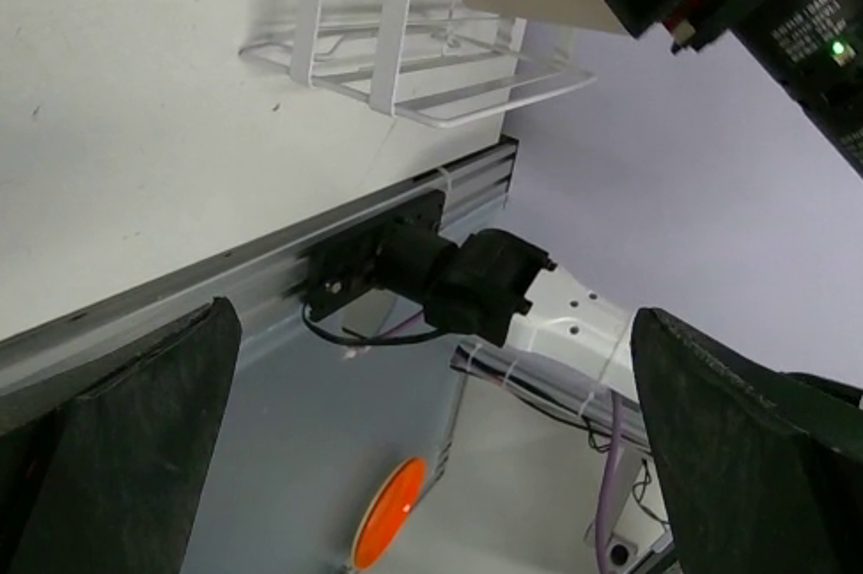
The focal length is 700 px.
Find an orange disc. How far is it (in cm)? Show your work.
Location: (385, 518)
Opposite edges: (358, 567), (419, 457)
Span in the image = sqrt((419 - 358)^2 + (567 - 457)^2) = 126 px
True span ≈ 15.2 cm
Distance from the camera = focal length * true span / span in the image = 700 * 15.2 / 126 = 84.4 cm
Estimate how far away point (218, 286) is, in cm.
45.2
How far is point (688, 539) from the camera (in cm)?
11.3
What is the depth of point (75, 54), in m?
0.308
